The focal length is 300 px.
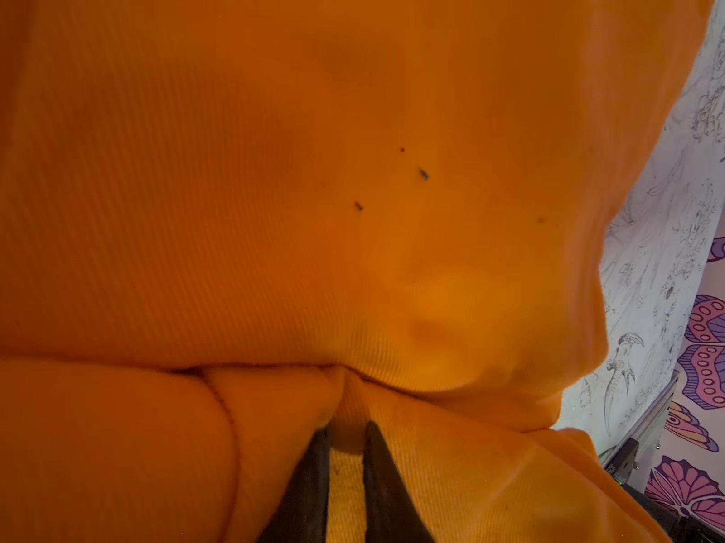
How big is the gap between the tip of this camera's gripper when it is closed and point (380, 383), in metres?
0.02

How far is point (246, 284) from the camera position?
74mm

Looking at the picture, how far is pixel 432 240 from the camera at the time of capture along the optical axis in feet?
0.33

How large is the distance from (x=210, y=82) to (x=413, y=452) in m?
0.11

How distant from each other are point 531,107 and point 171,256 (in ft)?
0.40

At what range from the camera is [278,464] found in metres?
0.07

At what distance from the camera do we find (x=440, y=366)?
11.1cm

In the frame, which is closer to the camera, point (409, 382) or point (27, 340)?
point (27, 340)

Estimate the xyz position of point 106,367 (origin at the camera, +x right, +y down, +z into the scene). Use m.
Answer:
(-0.053, 0.019, 0.060)

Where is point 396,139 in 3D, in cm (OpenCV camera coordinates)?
(0.9, -3.6, 8.8)

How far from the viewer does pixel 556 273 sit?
13.6cm

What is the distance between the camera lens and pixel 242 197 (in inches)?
2.77

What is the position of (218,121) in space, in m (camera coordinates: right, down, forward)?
(-0.031, -0.030, 0.063)

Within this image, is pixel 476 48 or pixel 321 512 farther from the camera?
pixel 476 48

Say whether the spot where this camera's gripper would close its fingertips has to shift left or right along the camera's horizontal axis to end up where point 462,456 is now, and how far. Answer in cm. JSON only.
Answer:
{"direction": "right", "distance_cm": 4.1}

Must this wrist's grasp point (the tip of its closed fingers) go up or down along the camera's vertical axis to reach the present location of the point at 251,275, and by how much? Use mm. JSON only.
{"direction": "up", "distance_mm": 48}

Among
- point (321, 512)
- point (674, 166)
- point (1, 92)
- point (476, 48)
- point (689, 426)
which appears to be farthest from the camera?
point (689, 426)

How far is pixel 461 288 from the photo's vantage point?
0.363 ft

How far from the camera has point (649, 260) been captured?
31.7cm

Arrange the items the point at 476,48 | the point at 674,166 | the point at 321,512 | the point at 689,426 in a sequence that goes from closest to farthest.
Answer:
the point at 321,512 < the point at 476,48 < the point at 674,166 < the point at 689,426

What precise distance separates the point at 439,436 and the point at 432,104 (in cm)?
10.3

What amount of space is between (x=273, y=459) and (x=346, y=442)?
0.094 feet

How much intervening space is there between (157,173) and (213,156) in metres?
0.01

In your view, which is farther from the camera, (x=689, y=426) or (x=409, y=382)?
(x=689, y=426)

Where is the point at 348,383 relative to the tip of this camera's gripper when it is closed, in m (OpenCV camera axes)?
(0.000, -0.015, 0.002)

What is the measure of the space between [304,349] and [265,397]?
0.051 feet

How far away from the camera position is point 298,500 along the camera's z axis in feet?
0.21
